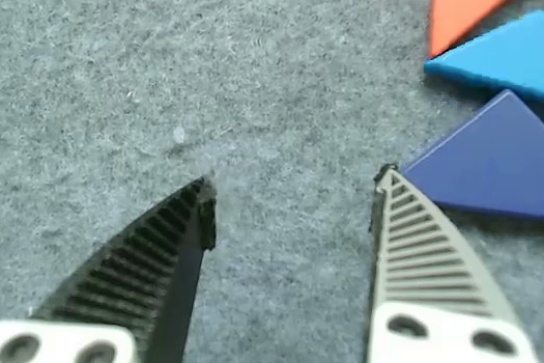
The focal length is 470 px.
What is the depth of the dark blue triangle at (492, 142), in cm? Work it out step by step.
Actual size ≈ 3.2 cm
Edges: (484, 211), (499, 94)
Apparent size = √((499 - 484)² + (211 - 94)²) = 118 px
Depth = focal length · actual size / apparent size = 470 · 3.2 / 118 = 12.7 cm
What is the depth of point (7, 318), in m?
0.167
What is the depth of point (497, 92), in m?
0.134
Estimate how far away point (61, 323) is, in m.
0.079
